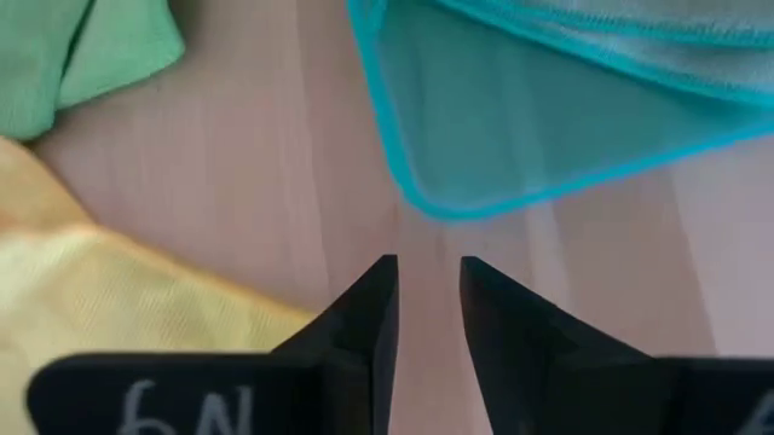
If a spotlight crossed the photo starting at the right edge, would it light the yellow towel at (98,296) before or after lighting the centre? after
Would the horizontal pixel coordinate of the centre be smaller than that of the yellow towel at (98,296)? no
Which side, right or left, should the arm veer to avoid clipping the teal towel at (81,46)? right
